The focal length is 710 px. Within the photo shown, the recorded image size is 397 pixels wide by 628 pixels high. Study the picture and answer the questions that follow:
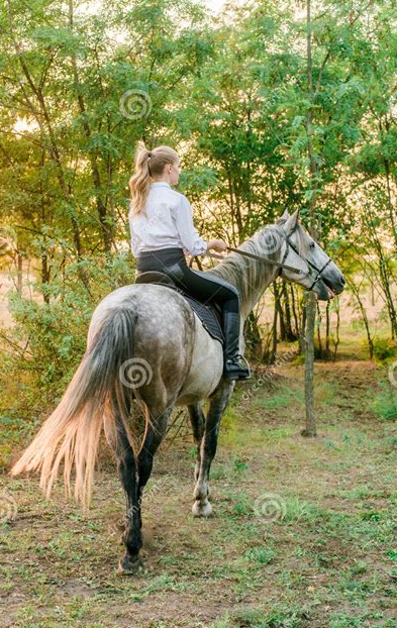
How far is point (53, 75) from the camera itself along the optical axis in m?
9.59

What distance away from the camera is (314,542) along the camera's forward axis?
5.32 m

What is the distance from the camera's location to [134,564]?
469 cm

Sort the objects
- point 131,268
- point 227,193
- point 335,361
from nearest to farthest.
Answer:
point 131,268 < point 227,193 < point 335,361

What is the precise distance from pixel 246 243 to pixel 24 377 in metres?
2.92

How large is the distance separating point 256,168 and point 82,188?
3.38 meters

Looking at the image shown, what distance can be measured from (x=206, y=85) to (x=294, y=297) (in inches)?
216

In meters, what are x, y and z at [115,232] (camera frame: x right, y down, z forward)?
(-1.21, -1.19, 10.33)

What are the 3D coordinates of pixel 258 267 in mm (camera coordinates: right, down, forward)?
(519, -409, 6151)

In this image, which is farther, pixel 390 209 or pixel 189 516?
pixel 390 209

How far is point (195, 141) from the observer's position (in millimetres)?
11724

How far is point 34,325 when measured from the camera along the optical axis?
7.29 meters

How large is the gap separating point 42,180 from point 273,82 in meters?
3.93

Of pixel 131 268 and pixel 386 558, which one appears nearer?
pixel 386 558

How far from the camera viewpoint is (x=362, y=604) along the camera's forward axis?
4.21m

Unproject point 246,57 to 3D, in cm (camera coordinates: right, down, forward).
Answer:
(72, -380, 1045)

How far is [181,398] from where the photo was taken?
5463 millimetres

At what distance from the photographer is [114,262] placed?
7074 millimetres

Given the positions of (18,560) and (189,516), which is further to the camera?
(189,516)

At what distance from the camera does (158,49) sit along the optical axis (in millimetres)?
9159

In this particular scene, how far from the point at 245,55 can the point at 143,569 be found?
7.22 m

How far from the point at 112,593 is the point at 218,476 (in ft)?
10.3

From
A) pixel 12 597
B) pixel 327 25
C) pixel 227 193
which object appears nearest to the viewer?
pixel 12 597
